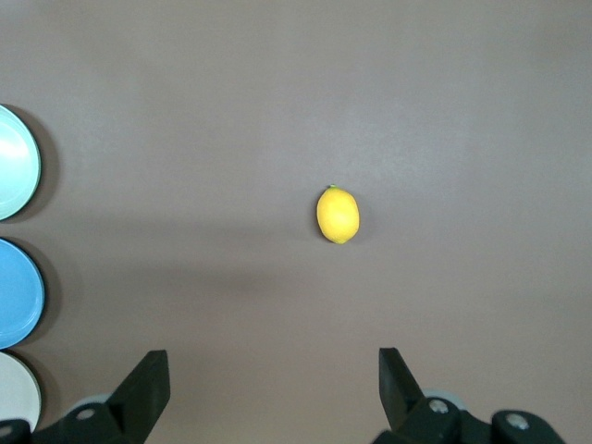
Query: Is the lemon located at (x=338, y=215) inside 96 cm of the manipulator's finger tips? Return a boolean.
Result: true
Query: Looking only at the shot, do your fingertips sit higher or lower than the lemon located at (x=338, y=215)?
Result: lower
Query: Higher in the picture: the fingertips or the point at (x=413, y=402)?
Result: the fingertips
